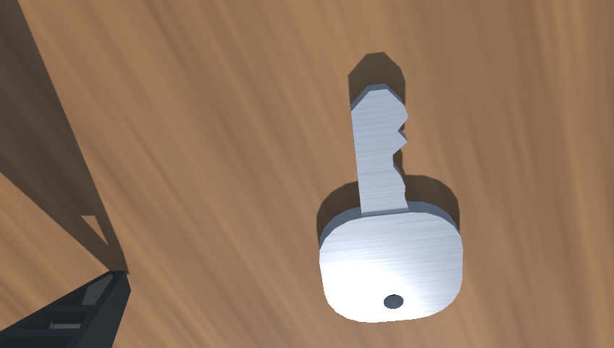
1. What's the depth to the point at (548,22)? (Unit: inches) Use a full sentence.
The point at (548,22) lies at roughly 2.8in from the camera.
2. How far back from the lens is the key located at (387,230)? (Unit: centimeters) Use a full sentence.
The key located at (387,230) is at a depth of 8.7cm.
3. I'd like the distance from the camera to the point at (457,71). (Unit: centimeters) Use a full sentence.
Relative to the camera, the point at (457,71) sits at a depth of 7.5cm.
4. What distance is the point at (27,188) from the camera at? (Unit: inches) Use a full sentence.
The camera sees the point at (27,188) at a depth of 3.5in.
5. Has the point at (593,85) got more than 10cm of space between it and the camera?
No
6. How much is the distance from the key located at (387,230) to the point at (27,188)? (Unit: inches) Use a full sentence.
In the real scene, the key located at (387,230) and the point at (27,188) are separated by 2.6in, point to point.
